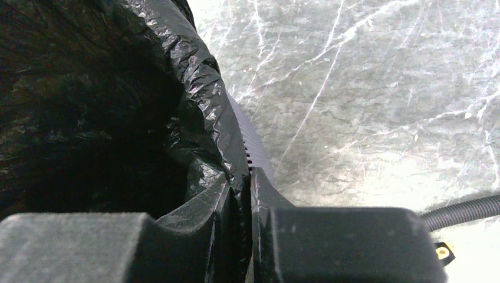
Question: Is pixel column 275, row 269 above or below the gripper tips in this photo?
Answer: Below.

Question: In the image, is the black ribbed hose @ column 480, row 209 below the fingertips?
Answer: Yes.

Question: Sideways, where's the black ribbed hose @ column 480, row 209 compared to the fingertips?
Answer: 0.31 m to the right.

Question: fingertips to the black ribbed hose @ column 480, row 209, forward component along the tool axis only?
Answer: 0.07 m.

